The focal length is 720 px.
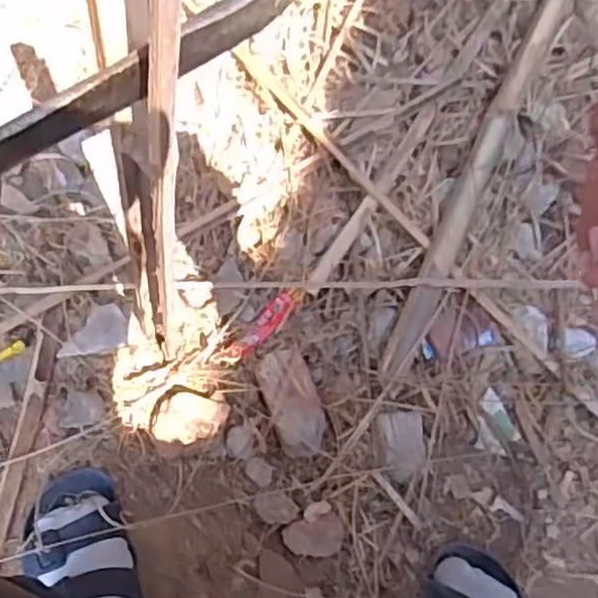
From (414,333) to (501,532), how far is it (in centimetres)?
23.5

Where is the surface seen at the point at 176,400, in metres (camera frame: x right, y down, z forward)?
(-0.132, 0.109, 0.766)

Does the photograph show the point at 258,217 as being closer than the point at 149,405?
No

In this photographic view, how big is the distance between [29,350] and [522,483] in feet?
1.829

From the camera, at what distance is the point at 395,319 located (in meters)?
0.806

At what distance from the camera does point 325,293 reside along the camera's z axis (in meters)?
0.827

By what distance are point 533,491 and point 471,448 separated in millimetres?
78

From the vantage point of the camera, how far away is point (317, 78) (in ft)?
3.036

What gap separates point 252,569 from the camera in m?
0.738

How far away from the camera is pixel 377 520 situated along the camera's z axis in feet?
2.476

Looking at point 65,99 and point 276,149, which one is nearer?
point 65,99

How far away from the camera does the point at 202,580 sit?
0.727 m

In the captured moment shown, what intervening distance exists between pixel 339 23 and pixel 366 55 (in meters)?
0.052

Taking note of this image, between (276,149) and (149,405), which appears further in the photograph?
(276,149)

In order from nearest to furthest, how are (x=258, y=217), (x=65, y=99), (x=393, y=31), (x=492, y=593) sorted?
(x=65, y=99)
(x=492, y=593)
(x=258, y=217)
(x=393, y=31)

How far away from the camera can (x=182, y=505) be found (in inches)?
29.51

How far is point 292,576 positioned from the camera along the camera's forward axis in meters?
0.734

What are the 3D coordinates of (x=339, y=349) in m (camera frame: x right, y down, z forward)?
(0.043, 0.059, 0.816)

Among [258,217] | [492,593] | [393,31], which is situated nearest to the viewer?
[492,593]

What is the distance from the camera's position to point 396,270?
0.873 metres

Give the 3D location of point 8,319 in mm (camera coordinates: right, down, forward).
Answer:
(-322, 22, 775)

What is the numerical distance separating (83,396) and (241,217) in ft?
0.898

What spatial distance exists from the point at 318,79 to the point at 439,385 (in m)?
0.390
